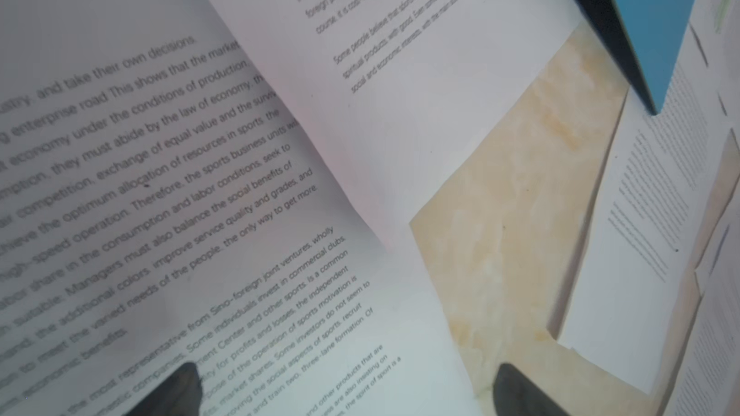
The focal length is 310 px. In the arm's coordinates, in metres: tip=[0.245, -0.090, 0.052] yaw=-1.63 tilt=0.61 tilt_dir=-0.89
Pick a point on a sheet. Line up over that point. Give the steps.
Sheet: pixel (399, 35)
Spot straight below the gripper: (296, 328)
Offset right in the picture ≈ 0.049 m
Offset up in the picture ≈ 0.120 m
Picture right, in the arm's axes = (cos(yaw), sin(yaw)) = (cos(-1.63), sin(-1.63)) = (-0.059, -0.998)
Picture up, in the arm's axes = (-sin(yaw), cos(yaw)) = (0.998, -0.059)
Move = offset right × picture right + offset up × picture up = 0.049 × (-0.059, -0.998) + 0.120 × (0.998, -0.059) = (0.117, -0.056) m
Goal = tip + move = (0.245, -0.090) + (0.117, -0.056) = (0.362, -0.146) m
Distance to move = √(0.117² + (-0.056)²) = 0.130 m
Lined up already (within 0.02 m)? 0.130 ≥ 0.02, so no
